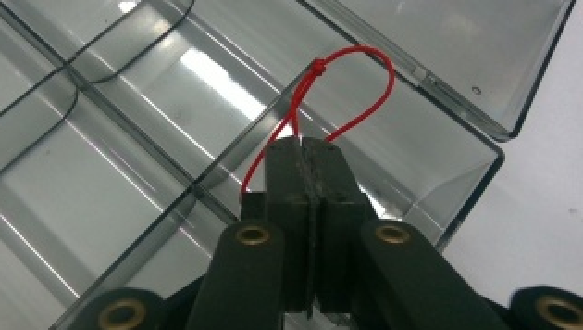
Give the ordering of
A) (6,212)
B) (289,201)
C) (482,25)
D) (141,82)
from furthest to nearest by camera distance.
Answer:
1. (482,25)
2. (141,82)
3. (6,212)
4. (289,201)

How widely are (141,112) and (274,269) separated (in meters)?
0.107

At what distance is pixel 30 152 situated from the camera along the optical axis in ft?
0.454

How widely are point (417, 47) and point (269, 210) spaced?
12.6cm

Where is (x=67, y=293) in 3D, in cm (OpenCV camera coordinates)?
(-7.3, 4.2, 12.8)

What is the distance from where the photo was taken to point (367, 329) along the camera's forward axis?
72mm

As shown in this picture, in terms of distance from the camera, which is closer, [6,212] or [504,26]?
[6,212]

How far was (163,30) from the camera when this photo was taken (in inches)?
6.22

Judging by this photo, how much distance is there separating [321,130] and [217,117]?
40mm

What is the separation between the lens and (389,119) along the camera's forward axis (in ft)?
0.536

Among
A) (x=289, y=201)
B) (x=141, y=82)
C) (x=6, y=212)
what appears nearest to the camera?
(x=289, y=201)

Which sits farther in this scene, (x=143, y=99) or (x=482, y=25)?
(x=482, y=25)

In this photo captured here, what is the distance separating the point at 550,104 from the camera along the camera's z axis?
0.177 meters

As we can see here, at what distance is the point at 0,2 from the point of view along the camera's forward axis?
0.141 meters

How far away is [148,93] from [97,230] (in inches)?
2.13

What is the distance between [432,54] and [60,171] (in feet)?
0.508

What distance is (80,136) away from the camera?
0.143m

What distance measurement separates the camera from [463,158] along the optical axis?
0.162 meters

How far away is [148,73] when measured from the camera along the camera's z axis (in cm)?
15.4

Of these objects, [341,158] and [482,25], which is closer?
[341,158]

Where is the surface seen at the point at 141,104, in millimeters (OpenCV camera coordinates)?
(-57, -23, 150)

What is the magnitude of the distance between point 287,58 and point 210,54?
32mm

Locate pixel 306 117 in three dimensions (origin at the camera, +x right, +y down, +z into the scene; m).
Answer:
(0.006, -0.019, 0.159)
